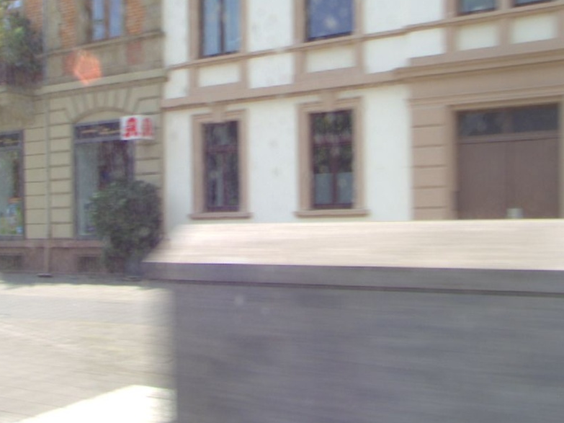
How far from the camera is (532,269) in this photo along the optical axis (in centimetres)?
203

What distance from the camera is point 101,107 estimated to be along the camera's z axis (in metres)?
16.7

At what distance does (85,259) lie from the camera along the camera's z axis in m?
17.1

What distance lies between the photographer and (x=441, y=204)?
1314cm

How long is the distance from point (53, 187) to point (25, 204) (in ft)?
3.80

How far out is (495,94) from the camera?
12750 mm

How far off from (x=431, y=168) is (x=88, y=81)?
27.5ft

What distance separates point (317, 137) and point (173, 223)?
3854 mm

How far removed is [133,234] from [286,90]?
171 inches

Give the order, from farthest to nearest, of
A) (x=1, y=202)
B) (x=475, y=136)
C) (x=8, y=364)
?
(x=1, y=202) → (x=475, y=136) → (x=8, y=364)

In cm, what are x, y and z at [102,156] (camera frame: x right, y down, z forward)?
(-469, -137, 1813)

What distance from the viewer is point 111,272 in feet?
54.4

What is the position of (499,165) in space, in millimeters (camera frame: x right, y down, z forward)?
(3859, -791, 13135)

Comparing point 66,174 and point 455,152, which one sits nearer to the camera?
point 455,152

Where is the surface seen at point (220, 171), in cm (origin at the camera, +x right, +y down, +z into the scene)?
(-142, -86, 1609)

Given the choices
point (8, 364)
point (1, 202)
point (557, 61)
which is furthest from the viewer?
point (1, 202)

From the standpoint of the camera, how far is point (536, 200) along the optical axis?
506 inches

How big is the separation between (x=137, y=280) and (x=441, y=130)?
702 cm

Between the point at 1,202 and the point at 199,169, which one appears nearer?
the point at 199,169

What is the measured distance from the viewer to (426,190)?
1327 cm

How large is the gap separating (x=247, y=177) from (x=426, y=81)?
13.5ft

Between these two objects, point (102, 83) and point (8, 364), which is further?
point (102, 83)

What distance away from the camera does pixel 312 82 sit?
14.2 m
